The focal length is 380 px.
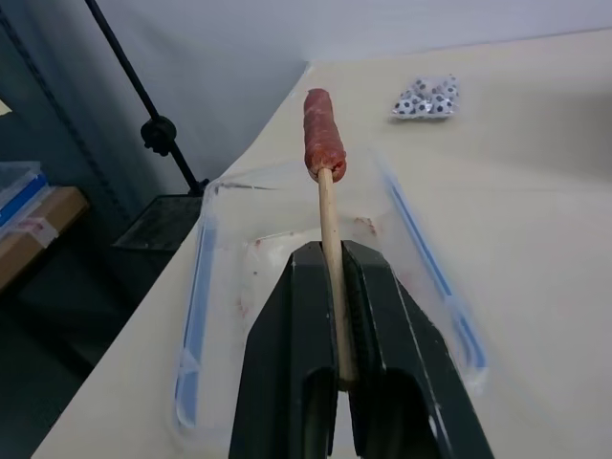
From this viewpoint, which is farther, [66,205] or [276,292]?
[66,205]

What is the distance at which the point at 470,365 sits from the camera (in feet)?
0.657

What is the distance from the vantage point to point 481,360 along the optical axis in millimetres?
202

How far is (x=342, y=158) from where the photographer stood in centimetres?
13.0

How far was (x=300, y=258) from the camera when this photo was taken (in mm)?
81

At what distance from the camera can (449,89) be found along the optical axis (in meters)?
0.461

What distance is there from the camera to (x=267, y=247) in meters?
0.328

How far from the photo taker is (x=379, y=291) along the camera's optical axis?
0.071m

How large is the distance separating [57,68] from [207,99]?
30.6 cm

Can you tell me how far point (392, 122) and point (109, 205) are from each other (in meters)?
0.712

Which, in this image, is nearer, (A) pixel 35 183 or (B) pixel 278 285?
(B) pixel 278 285

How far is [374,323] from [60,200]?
0.911 meters

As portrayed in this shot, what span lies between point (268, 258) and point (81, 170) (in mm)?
713

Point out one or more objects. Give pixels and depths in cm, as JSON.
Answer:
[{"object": "skewered sausage", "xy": [322, 134], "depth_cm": 13.9}]

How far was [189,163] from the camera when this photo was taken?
93.0 centimetres

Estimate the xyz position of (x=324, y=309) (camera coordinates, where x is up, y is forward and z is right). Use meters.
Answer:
(-0.014, 0.067, 0.004)

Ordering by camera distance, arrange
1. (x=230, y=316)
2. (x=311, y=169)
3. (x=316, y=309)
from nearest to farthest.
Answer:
(x=316, y=309) < (x=311, y=169) < (x=230, y=316)

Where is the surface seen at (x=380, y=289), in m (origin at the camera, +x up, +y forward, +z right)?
(-0.011, 0.071, 0.015)
